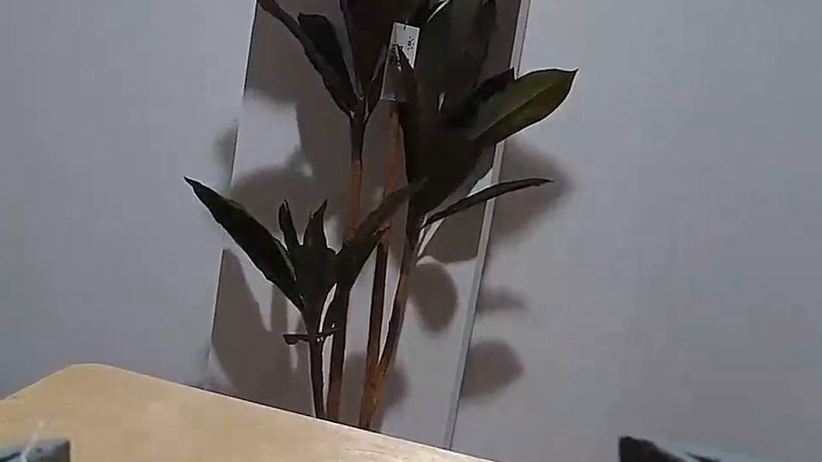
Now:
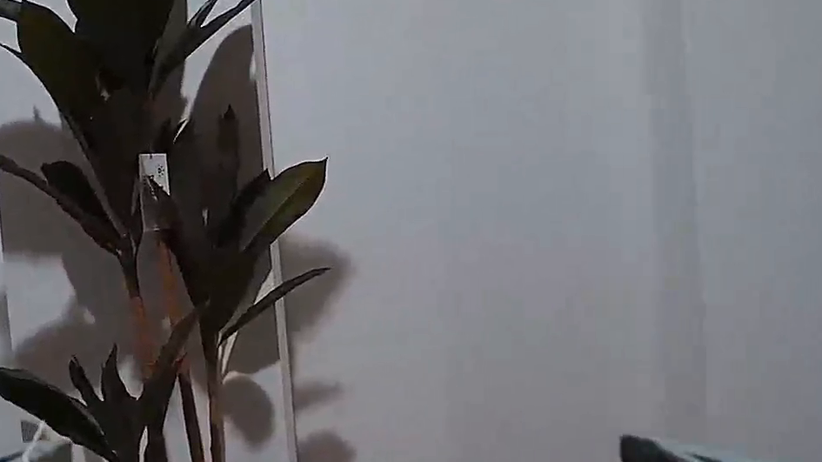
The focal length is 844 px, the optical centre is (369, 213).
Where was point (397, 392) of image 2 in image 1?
[580, 323]
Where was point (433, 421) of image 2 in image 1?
[608, 361]
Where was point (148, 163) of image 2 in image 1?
[400, 33]
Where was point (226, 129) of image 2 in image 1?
[482, 19]
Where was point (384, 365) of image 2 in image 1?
[574, 293]
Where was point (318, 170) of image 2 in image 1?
[564, 80]
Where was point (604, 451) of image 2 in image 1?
[773, 444]
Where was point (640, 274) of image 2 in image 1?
out of view
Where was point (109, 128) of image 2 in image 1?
out of view
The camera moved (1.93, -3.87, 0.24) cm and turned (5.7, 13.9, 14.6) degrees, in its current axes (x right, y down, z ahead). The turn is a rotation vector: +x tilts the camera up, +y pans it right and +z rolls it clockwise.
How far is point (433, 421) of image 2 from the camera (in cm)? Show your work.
In image 1: (608, 361)
Lens distortion: small
Without the rotation = (608, 361) rotated by (-5.7, -13.9, -14.6) degrees = (441, 402)
Shift in y = 402 - 421 = -19 px
Pixels from centre = 402 - 213 = 189 px
Depth = (focal length × move down - pixels from centre × move ahead) / shift = (844 × (-3.87) - 189 × 0.24) / (-19) = (-3266.28 - 45.36) / (-19) = -3311.64 / (-19) = 174.3 cm
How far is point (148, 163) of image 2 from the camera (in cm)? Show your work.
In image 1: (400, 33)
Lens distortion: small
Without the rotation = (400, 33) rotated by (-5.7, -13.9, -14.6) degrees = (159, 139)
Shift in y = 139 - 163 = -24 px
Pixels from centre = 139 - 213 = -74 px
Depth = (focal length × move down - pixels from centre × move ahead) / shift = (844 × (-3.87) - (-74) × 0.24) / (-24) = (-3266.28 - (-17.76)) / (-24) = -3248.52 / (-24) = 135.4 cm
